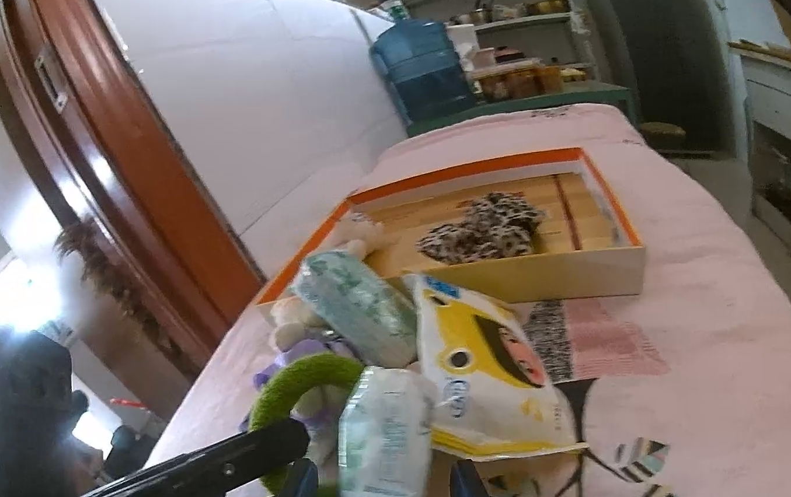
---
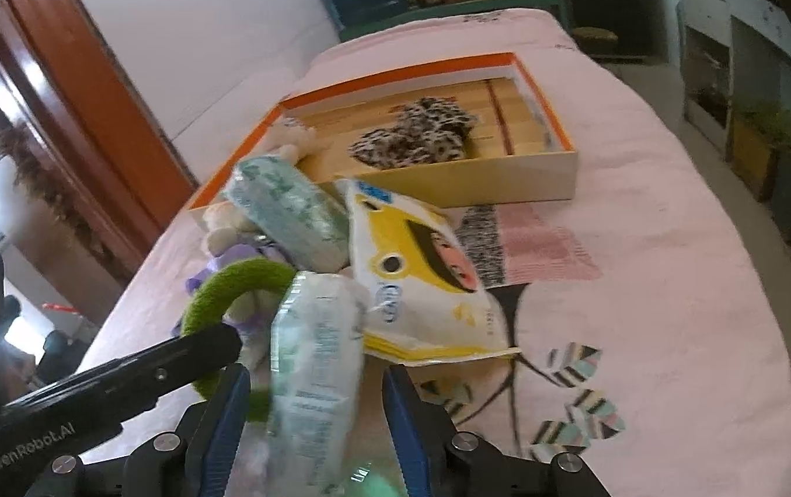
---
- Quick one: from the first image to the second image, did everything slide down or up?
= up
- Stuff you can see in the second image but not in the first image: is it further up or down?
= down
